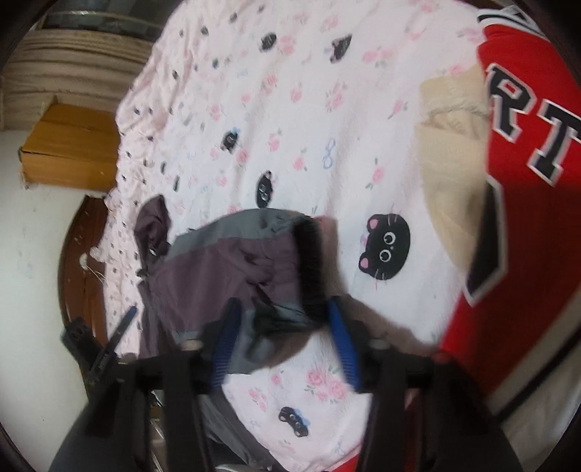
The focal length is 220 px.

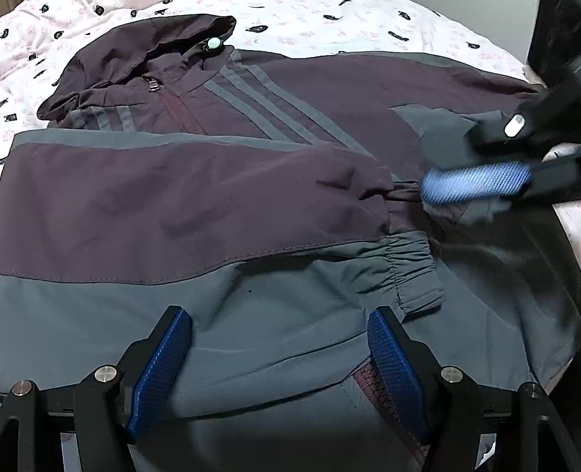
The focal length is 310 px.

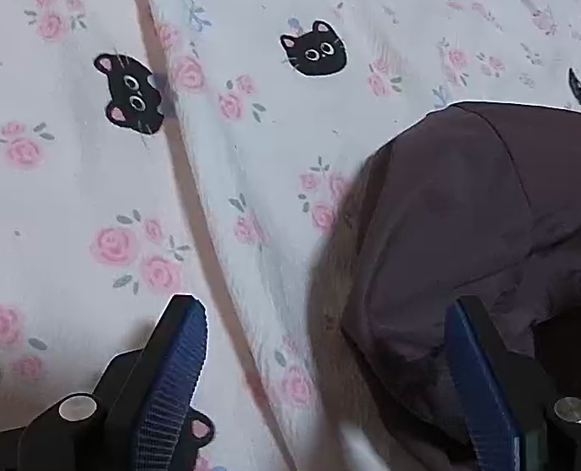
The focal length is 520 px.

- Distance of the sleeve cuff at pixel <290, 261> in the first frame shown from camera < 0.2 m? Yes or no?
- Yes
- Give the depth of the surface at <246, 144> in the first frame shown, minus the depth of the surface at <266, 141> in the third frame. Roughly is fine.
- 0.03 m
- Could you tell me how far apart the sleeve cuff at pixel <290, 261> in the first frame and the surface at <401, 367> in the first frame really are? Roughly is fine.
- 0.08 m
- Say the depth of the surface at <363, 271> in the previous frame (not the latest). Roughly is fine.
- 0.13 m
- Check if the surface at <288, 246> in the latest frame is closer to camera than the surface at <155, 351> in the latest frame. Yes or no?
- No
